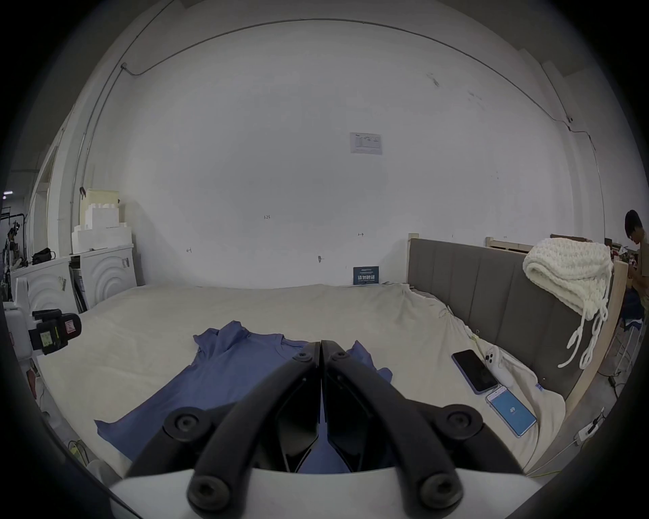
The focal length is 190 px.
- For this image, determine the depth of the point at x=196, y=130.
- 1063 millimeters
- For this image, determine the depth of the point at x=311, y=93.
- 1058 millimeters
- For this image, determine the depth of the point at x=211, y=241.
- 1209 millimeters
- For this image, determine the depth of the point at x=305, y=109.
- 1083 millimeters
